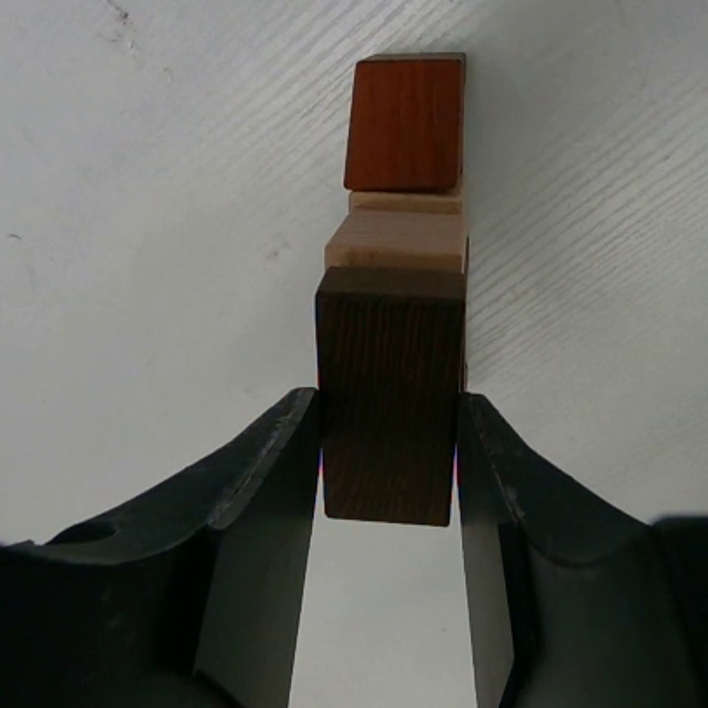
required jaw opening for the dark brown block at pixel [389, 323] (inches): 1.1
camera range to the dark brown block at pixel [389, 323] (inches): 5.4
